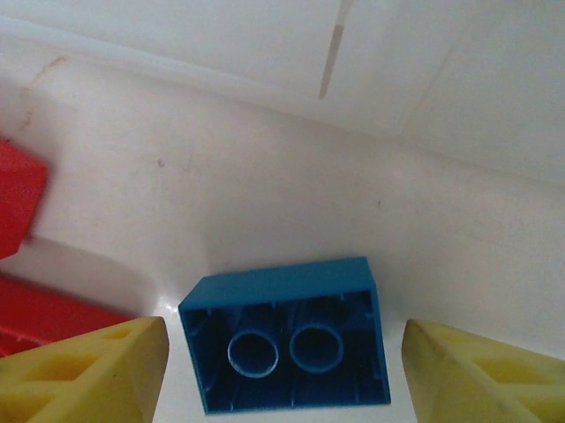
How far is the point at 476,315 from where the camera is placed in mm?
100

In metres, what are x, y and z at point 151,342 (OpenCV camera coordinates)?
(-0.032, 0.032, 0.084)

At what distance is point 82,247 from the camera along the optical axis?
4.39 inches

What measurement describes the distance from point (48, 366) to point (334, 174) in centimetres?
7.9

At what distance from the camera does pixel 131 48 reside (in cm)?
9.6

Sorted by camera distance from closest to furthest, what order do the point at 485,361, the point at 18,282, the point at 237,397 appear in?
the point at 485,361 → the point at 237,397 → the point at 18,282

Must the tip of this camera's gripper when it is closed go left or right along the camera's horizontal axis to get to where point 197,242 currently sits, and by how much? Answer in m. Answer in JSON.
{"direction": "left", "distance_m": 0.027}

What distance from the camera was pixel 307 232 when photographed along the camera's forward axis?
10.1cm

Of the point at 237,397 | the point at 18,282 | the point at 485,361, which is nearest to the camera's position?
the point at 485,361

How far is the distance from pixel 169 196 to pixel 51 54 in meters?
0.053

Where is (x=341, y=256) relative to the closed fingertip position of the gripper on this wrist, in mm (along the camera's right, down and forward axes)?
(16, -21, 7)

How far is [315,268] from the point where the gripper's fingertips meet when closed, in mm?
20

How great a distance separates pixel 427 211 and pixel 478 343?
35mm

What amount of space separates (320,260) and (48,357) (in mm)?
69

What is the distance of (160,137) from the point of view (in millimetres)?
101

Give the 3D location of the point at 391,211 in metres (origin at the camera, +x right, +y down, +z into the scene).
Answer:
(0.031, 0.000, 0.097)

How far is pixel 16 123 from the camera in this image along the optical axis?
4.15 inches

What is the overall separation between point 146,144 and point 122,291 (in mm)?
49

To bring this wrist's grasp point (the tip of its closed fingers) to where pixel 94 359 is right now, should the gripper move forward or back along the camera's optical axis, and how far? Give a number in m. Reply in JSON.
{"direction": "back", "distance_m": 0.023}

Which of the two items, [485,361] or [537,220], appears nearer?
[485,361]

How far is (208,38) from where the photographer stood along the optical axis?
0.305 ft

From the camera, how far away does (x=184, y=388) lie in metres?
0.118

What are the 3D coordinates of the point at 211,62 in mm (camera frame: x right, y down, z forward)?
(-19, -41, 94)

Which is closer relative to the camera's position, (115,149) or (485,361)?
(485,361)

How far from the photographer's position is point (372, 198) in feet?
0.317

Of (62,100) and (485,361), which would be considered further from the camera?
(62,100)
